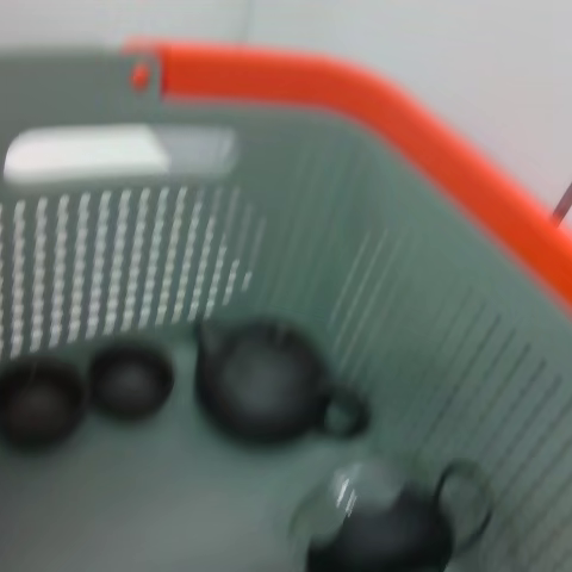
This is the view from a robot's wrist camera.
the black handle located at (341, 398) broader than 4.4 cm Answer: No
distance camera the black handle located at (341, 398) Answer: I'd estimate 44 cm.
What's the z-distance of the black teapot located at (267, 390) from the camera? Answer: That's 40 cm.
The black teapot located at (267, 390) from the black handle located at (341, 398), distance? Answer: Approximately 6 cm.
